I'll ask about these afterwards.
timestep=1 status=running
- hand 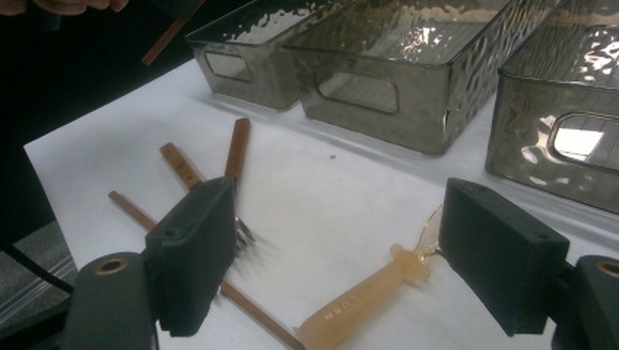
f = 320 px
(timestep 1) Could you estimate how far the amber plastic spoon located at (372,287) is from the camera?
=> About 17.3 centimeters
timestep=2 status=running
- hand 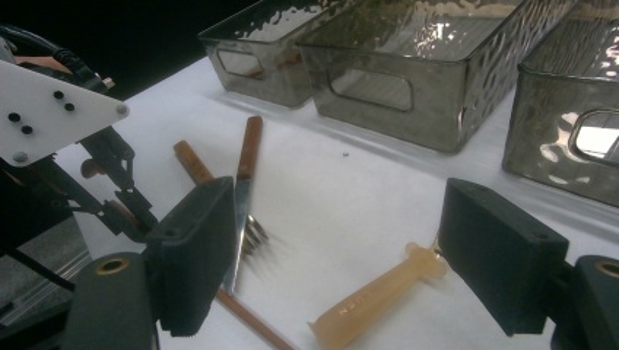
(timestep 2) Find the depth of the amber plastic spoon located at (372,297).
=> About 16.8 centimeters
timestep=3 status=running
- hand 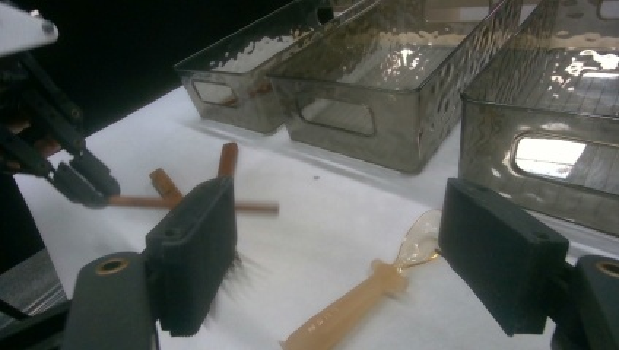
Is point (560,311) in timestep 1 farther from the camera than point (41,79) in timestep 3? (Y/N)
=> N
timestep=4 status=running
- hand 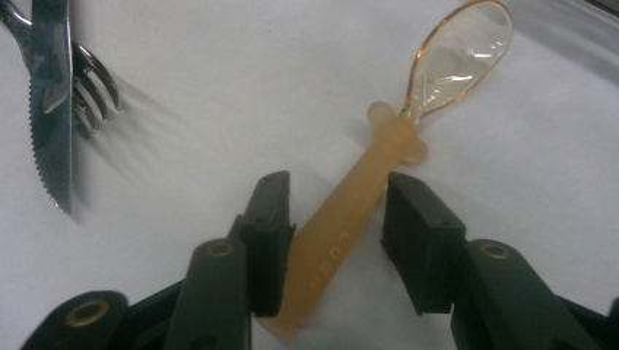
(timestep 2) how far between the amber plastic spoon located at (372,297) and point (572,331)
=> About 11.3 centimeters
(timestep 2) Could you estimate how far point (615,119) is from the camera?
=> About 15.7 centimeters
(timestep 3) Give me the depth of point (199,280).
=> About 7.4 centimeters
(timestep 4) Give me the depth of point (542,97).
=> About 11.9 centimeters
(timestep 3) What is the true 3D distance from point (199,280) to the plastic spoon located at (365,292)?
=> About 13.2 centimeters
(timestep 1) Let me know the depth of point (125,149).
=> About 37.2 centimeters
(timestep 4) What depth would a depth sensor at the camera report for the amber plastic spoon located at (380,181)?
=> About 9.8 centimeters
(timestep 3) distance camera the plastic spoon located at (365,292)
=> About 18.4 centimeters
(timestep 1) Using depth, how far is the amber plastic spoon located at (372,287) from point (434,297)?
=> About 3.3 centimeters
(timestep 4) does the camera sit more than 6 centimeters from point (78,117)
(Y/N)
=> Y
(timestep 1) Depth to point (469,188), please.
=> About 8.8 centimeters
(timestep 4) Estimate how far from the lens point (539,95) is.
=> About 11.9 centimeters
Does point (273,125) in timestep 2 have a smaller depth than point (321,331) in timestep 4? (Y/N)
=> N
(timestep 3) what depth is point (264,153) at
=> About 33.9 centimeters
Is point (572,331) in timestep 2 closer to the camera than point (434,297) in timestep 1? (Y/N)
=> Y
